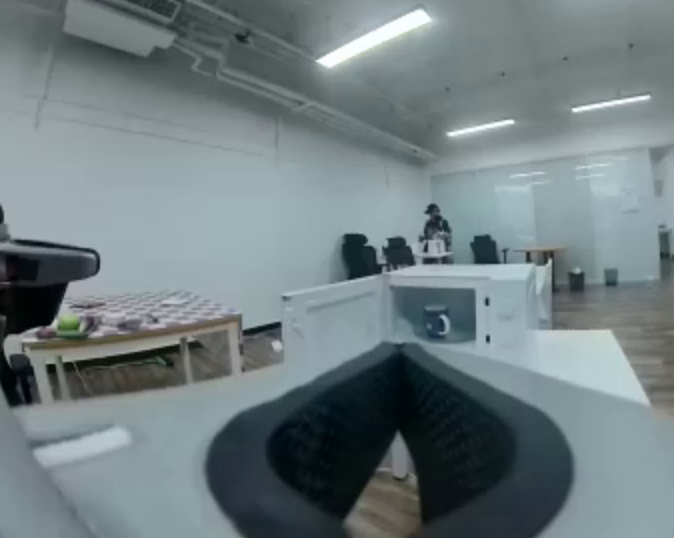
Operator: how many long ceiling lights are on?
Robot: three lights
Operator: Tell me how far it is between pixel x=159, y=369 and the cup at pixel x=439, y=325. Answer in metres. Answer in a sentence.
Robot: The segment joining pixel x=159, y=369 and the cup at pixel x=439, y=325 has a length of 2.83 m.
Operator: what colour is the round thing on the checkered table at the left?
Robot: it's green.
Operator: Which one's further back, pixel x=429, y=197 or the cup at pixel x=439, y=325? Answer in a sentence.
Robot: Comparing how far pixel x=429, y=197 and the cup at pixel x=439, y=325 are from the camera, the farther is pixel x=429, y=197.
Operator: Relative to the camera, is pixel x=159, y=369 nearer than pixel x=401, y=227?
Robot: yes
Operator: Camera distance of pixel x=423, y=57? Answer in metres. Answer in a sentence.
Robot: Pixel x=423, y=57 is at a depth of 3.66 m.
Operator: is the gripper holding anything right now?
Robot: no, there's nothing between its fingers.
